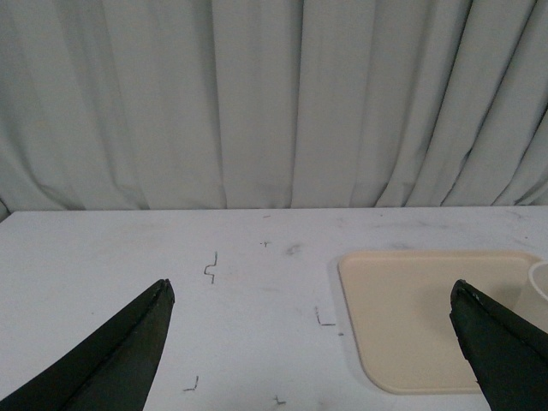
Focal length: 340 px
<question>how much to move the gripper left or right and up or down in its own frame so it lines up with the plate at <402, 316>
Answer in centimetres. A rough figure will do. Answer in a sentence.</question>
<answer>The in-plane displacement from the gripper axis to the plate at <402, 316> amounts to 15 centimetres right and 25 centimetres down.</answer>
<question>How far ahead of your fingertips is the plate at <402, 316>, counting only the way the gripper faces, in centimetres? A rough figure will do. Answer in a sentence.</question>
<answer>The forward offset of the plate at <402, 316> from the gripper's fingertips along the tool axis is 22 centimetres.</answer>
